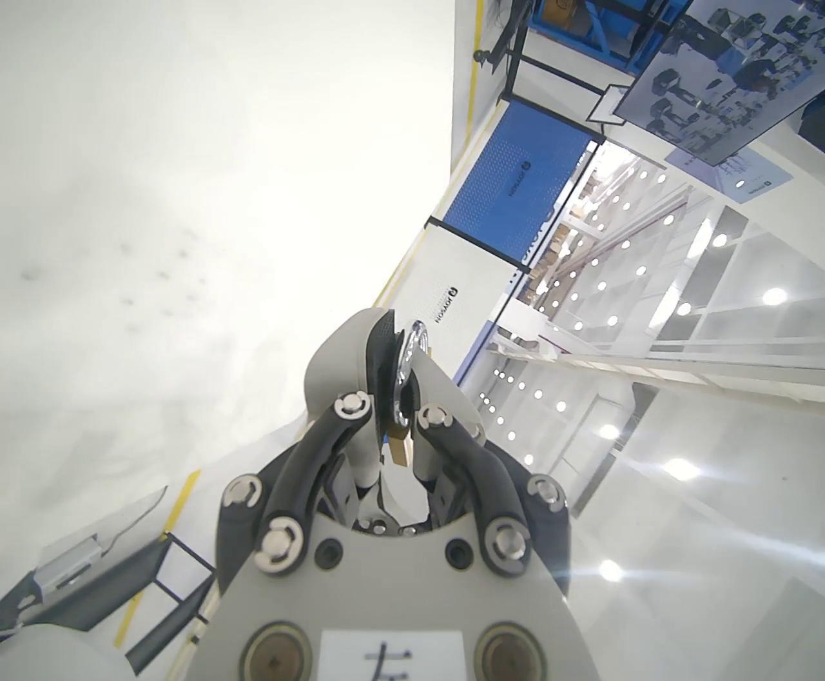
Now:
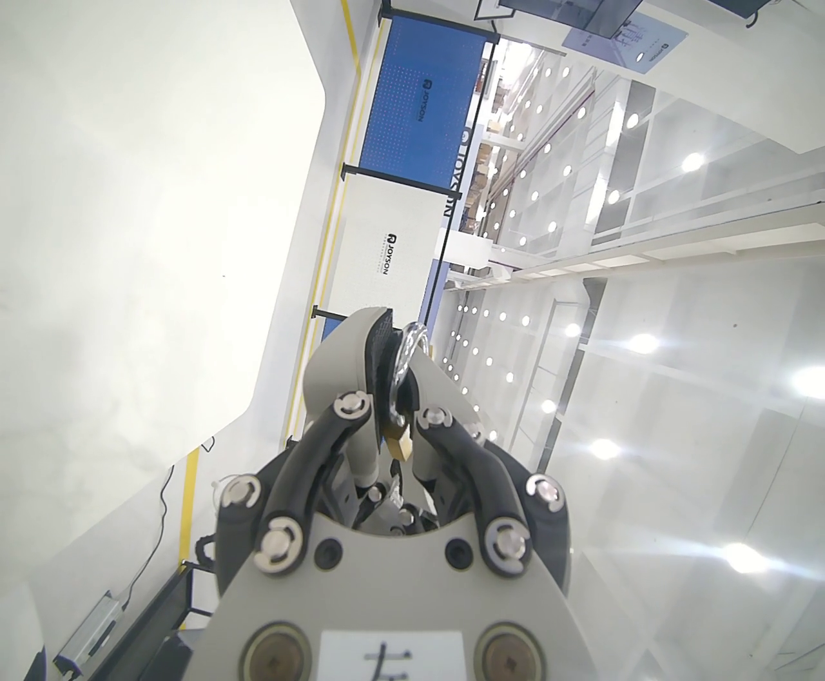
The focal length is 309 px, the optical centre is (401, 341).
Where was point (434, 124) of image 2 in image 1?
[522, 201]
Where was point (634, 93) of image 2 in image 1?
[726, 216]
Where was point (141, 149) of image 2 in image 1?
[325, 218]
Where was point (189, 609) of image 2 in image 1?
[153, 579]
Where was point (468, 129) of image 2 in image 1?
[554, 210]
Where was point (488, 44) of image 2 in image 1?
[593, 143]
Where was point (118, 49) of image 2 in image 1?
[340, 151]
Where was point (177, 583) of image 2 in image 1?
[154, 549]
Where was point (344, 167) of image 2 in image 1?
[429, 218]
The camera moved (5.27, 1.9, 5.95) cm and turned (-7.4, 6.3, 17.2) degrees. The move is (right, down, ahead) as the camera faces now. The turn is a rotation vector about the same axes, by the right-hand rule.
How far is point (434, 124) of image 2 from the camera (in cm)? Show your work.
Same point in image 1: (522, 201)
Lens distortion: small
With the camera's turn undone = (522, 201) rotated by (7.4, -6.3, -17.2) degrees = (438, 128)
Parallax in x = 438 − 434 = 4 px, too small to triangulate
Estimated depth ≈ 278.4 cm
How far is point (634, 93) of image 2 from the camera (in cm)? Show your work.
Same point in image 1: (726, 216)
Lens distortion: too large to triangulate
Estimated depth ≈ 542.4 cm
